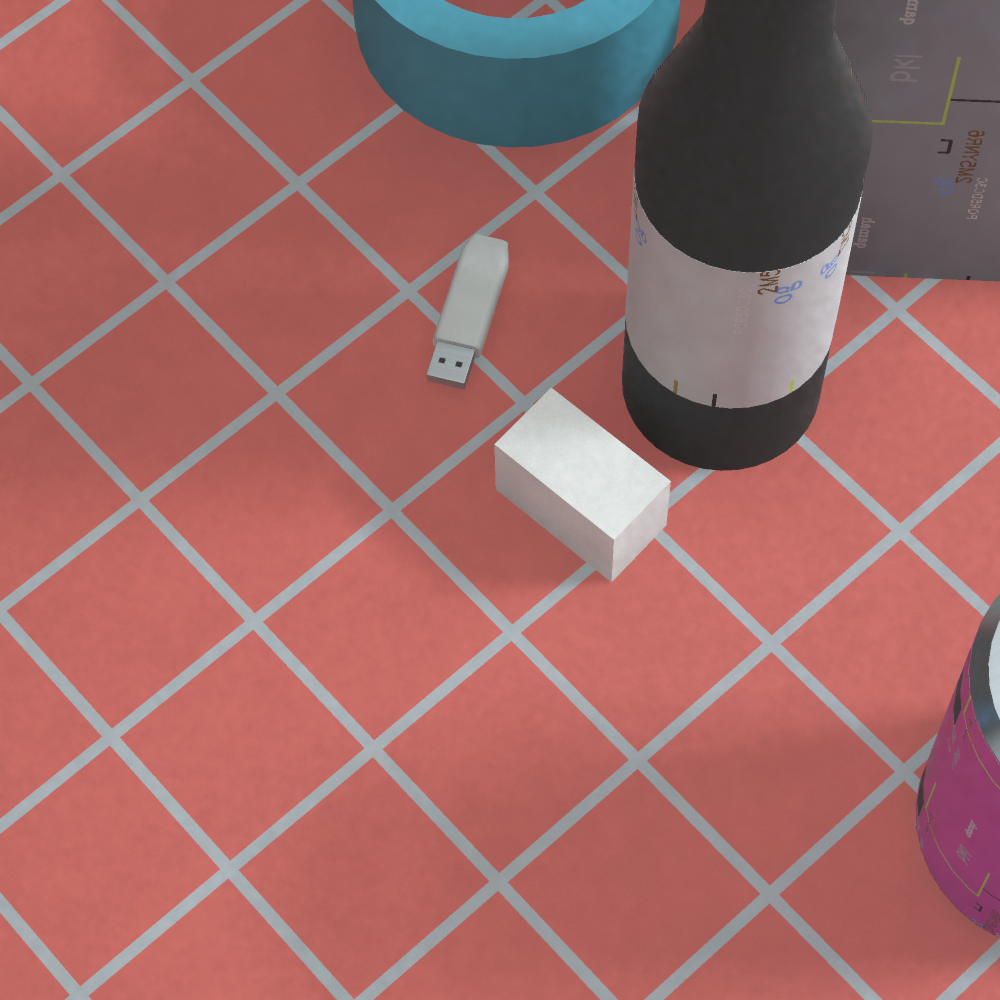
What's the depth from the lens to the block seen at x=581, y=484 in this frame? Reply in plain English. About 750 millimeters from the camera.
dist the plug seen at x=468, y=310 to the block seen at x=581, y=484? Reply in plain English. Around 80 millimeters.
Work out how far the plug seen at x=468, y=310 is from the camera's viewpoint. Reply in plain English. The depth is 800 millimeters.
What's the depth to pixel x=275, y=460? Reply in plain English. Close to 788 millimeters.
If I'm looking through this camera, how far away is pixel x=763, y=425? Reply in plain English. Close to 762 millimeters.
